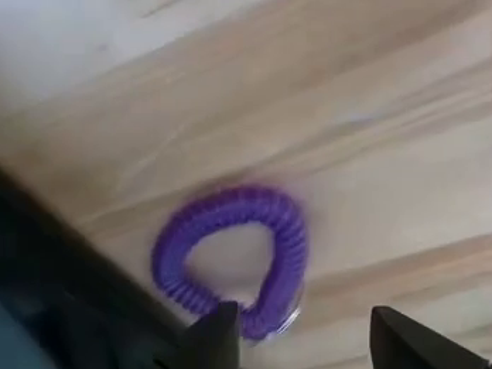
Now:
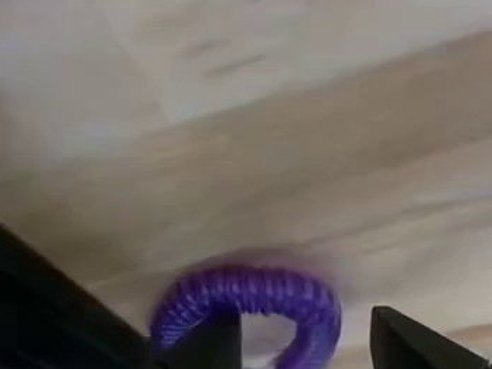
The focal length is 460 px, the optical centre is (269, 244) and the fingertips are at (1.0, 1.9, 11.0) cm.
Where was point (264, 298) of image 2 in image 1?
[240, 222]
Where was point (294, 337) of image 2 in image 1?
[271, 261]
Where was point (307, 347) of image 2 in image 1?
[281, 271]
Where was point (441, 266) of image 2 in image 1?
[371, 186]
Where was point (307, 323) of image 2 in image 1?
[280, 245]
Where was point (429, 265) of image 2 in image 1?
[359, 185]
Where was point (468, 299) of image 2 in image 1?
[404, 219]
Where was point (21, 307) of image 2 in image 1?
[21, 233]
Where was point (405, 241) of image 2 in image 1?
[332, 161]
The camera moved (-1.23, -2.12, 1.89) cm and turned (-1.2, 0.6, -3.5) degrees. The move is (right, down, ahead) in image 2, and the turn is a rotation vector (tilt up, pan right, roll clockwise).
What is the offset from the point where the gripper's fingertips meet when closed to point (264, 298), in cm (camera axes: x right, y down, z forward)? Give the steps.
Match in image 1: (240, 222)
Lens distortion: small
Corrected for the turn = (240, 222) rotated by (1.2, -0.6, 3.5) degrees = (237, 210)
Shift in y = 210 - 298 = -88 px
Pixels from centre = 210 - 244 = -34 px
Depth = (focal length · move down - pixels from centre · move ahead) / shift = (460 · (-2.12) - (-34) · 1.89) / (-88) = (-975.2 - (-64.26)) / (-88) = -910.94 / (-88) = 10.4 cm
Right of the camera = (x - centre x) · depth / focal length = (264 - 269) · 10.4 / 460 = -0.1 cm
Down from the camera = (y - centre y) · depth / focal length = (298 - 244) · 10.4 / 460 = 1.2 cm
From the fingertips = (right, down, depth) - fingertips = (-0.1, 1.2, 10.4) - (1.0, 1.9, 11.0) = (-1.1, -0.7, -0.6) cm
Between the fingers? yes
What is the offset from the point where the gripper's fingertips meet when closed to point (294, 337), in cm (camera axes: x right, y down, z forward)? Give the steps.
Match in image 1: (271, 261)
Lens distortion: small
Corrected for the turn = (271, 261) rotated by (1.2, -0.6, 3.5) degrees = (265, 251)
Shift in y = 251 - 337 = -86 px
Pixels from centre = 251 - 244 = 7 px
Depth = (focal length · move down - pixels from centre · move ahead) / shift = (460 · (-2.12) - 7 · 1.89) / (-86) = (-975.2 - 13.23) / (-86) = -988.43 / (-86) = 11.5 cm
Right of the camera = (x - centre x) · depth / focal length = (294 - 269) · 11.5 / 460 = 0.6 cm
Down from the camera = (y - centre y) · depth / focal length = (337 - 244) · 11.5 / 460 = 2.3 cm
From the fingertips = (right, down, depth) - fingertips = (0.6, 2.3, 11.5) - (1.0, 1.9, 11.0) = (-0.4, 0.4, 0.5) cm
Between the fingers? yes
